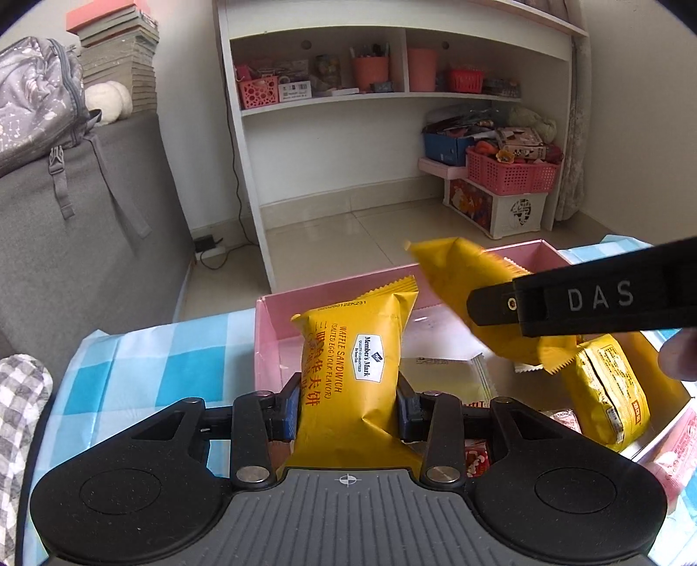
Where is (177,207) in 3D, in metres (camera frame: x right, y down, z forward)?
(-0.513, -0.281, 0.847)

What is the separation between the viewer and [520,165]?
2.622ft

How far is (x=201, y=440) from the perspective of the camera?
0.252ft

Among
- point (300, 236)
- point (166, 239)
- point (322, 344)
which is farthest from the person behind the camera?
point (300, 236)

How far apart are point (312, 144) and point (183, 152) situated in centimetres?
43.1

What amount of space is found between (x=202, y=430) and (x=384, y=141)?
1186mm

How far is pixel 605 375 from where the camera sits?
144mm

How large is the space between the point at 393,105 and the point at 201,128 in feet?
2.141

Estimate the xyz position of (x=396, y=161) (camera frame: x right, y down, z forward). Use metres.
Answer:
(0.177, -0.528, 1.142)

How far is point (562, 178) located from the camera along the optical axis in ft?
2.838

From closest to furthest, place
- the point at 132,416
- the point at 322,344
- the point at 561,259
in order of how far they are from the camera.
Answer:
the point at 322,344, the point at 132,416, the point at 561,259

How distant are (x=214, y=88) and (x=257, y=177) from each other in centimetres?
35.2

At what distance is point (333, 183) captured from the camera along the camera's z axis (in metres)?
1.128

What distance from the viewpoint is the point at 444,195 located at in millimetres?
1190

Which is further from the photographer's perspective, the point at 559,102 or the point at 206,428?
the point at 559,102

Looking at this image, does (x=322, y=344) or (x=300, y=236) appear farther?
(x=300, y=236)

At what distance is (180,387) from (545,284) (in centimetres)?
23.9

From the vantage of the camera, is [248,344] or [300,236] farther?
[300,236]

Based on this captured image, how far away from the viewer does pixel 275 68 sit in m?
0.713

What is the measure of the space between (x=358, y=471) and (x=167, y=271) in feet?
2.565

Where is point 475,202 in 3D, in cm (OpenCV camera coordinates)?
(43.2, -33.8, 101.7)

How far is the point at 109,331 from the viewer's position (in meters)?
0.395

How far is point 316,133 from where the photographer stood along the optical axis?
0.995 meters
